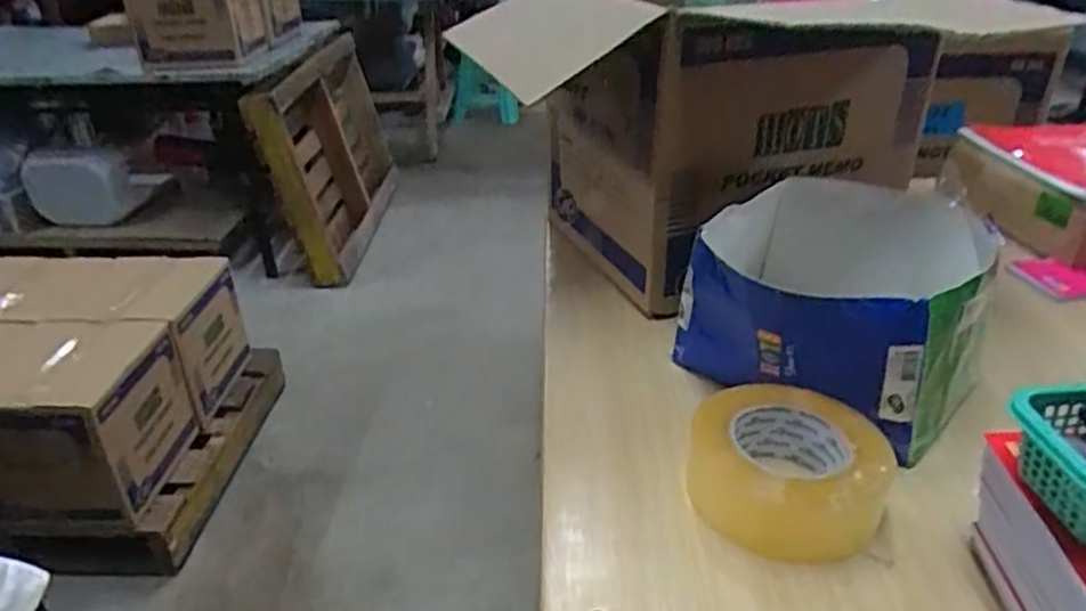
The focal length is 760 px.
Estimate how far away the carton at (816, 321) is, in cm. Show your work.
Opposite edges: (694, 240), (976, 366)
Real size ≈ 27.0 cm
Apparent size = sqrt((976 - 694)^2 + (366 - 240)^2) = 309 px
Distance from the camera = focal length * real size / apparent size = 760 * 27.0 / 309 = 66.4 cm
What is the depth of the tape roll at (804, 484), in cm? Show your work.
Opposite edges: (686, 468), (896, 468)
Real size ≈ 14.8 cm
Apparent size = 896 - 686 = 210 px
Distance from the camera = focal length * real size / apparent size = 760 * 14.8 / 210 = 53.6 cm
